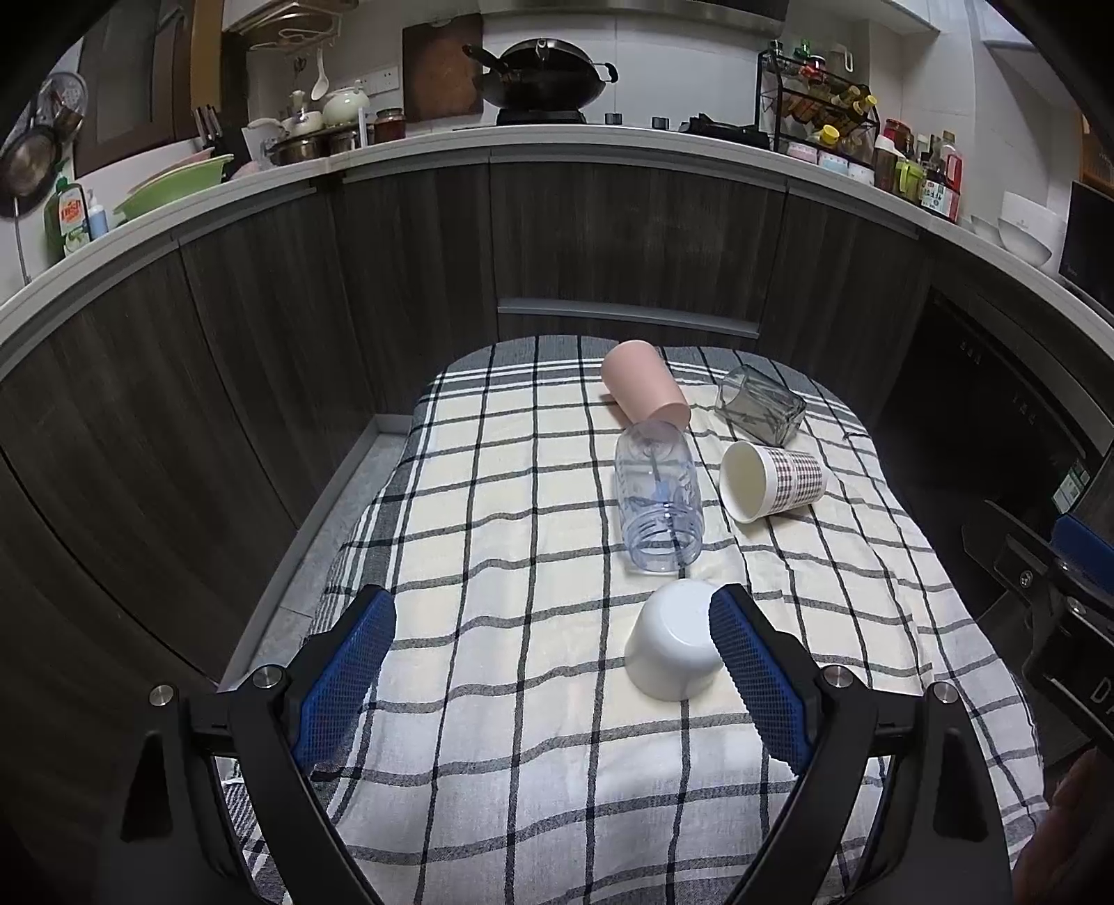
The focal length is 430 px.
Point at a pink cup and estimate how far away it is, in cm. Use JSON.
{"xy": [645, 394], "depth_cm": 42.7}
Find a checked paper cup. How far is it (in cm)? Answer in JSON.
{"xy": [770, 481], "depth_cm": 32.5}
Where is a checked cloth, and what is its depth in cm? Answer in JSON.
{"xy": [516, 557], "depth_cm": 34.0}
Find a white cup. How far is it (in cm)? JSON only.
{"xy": [672, 648], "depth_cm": 21.9}
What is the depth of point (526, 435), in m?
0.457
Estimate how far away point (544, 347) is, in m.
0.612
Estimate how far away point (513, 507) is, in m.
0.380
